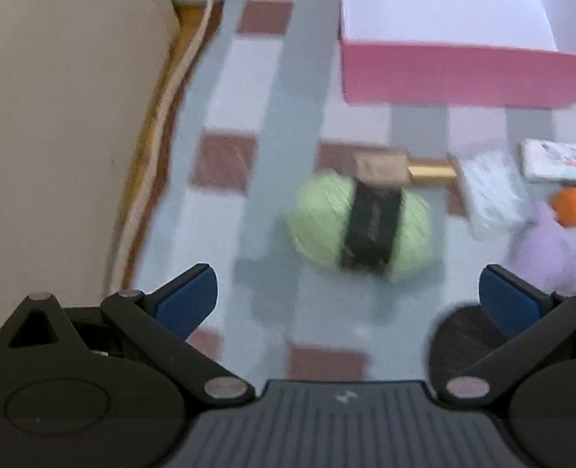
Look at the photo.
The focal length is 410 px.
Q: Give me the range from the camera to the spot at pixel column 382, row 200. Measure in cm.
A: 31.4
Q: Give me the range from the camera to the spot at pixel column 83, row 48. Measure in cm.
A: 29.9
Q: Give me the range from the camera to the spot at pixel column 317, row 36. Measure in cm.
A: 43.7
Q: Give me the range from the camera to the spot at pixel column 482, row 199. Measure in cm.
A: 34.2
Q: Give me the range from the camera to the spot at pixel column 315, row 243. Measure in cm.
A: 32.3
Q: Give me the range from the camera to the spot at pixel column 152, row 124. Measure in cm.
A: 43.7
